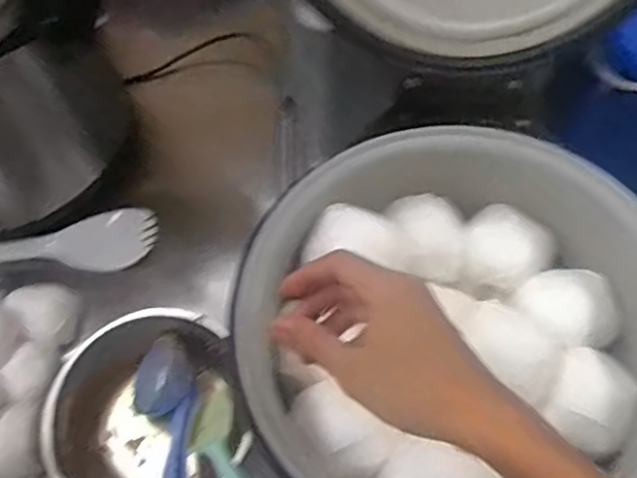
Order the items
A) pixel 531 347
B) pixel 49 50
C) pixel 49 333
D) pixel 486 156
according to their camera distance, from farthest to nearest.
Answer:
pixel 49 333
pixel 49 50
pixel 486 156
pixel 531 347

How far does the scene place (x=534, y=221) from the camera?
2.017 feet

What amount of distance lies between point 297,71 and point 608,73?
0.478 m

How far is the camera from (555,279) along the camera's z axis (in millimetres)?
587

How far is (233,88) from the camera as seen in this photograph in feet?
3.431

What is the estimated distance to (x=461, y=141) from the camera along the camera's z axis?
0.569m

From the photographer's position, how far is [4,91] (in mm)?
706

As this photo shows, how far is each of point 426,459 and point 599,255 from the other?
0.240 meters

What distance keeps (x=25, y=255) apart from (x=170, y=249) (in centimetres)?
19.9

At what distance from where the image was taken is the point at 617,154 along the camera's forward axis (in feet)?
2.640

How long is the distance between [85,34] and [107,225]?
0.937 ft

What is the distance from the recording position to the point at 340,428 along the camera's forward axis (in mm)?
520

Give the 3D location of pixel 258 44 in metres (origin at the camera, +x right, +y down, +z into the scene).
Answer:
(-0.096, -0.314, 1.044)

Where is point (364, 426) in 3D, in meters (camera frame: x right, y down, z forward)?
(0.038, 0.153, 0.525)

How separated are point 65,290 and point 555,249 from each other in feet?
2.032

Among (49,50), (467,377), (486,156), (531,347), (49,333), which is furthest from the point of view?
(49,333)

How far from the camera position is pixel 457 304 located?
22.17 inches

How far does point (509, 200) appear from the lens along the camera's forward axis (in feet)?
2.013

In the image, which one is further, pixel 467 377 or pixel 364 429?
pixel 364 429

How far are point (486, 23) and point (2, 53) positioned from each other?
0.485 metres

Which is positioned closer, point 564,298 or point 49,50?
point 564,298

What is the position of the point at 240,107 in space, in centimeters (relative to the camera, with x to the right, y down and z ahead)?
(-12.5, -21.1, 104.0)

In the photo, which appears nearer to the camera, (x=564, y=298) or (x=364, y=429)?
(x=364, y=429)
